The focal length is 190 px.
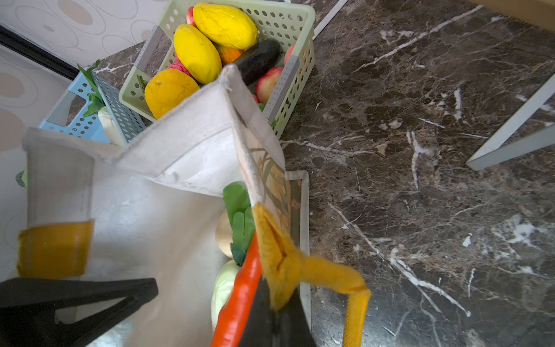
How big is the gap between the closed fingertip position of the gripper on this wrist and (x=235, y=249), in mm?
129

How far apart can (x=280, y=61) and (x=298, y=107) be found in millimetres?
81

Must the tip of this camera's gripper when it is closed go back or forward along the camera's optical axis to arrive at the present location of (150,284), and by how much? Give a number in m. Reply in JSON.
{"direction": "forward", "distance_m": 0.052}

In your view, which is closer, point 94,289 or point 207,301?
point 94,289

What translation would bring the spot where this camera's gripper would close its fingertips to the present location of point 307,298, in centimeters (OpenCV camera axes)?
(4.0, 10.2, 15.5)

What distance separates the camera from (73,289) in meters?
0.121

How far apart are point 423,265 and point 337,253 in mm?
93

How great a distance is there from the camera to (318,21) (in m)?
0.333

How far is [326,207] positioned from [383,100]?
16.0 centimetres

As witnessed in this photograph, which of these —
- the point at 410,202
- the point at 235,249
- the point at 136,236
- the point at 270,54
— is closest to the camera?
the point at 136,236

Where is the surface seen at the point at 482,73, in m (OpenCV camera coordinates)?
(0.251, -0.113, 0.237)

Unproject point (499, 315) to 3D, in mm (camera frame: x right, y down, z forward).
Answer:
(219, 132, 190)

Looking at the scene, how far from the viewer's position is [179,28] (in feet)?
1.009

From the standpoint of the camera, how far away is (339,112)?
0.288m

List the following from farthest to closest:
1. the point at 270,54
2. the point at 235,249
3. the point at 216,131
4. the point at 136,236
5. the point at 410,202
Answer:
1. the point at 270,54
2. the point at 410,202
3. the point at 235,249
4. the point at 136,236
5. the point at 216,131

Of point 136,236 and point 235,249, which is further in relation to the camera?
point 235,249

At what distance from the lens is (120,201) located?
160 mm

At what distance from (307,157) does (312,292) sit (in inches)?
6.71

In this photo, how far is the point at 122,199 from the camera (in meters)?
0.161

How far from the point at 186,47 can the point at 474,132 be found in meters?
0.398

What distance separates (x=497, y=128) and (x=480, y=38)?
0.115 meters

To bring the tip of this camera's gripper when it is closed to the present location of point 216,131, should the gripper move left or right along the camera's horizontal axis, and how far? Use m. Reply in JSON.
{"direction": "left", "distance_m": 0.037}

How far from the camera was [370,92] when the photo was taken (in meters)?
0.279

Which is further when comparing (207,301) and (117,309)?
(207,301)

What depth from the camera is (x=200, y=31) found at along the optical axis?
31.5 cm

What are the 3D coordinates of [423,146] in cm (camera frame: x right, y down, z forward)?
(18.2, -3.0, 24.3)

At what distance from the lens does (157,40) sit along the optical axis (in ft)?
1.157
